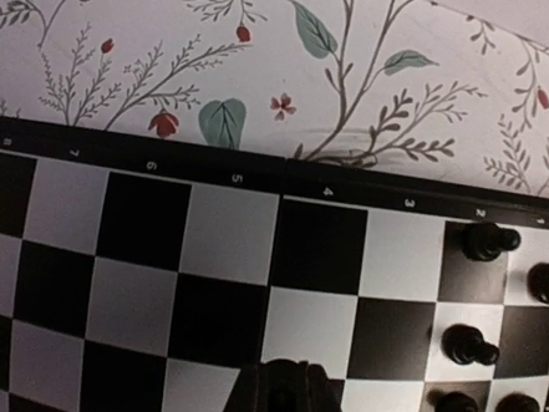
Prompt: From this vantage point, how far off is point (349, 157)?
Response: 17.1 cm.

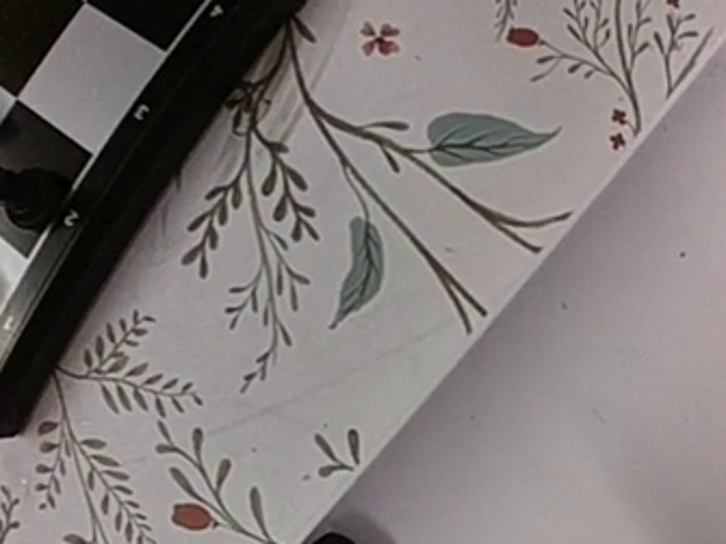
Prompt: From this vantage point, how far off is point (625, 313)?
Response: 17.3 cm.

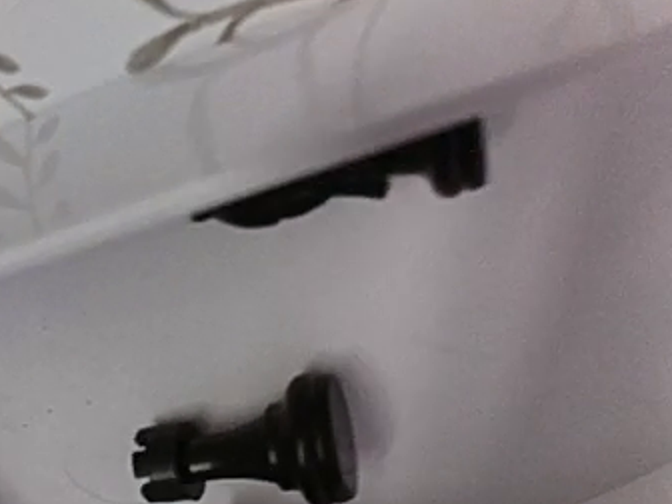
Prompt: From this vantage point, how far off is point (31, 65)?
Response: 6.6 cm.

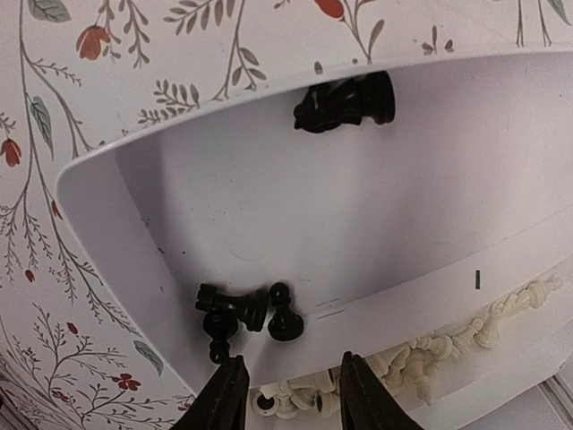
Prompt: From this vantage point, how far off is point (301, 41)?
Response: 8.8 cm.

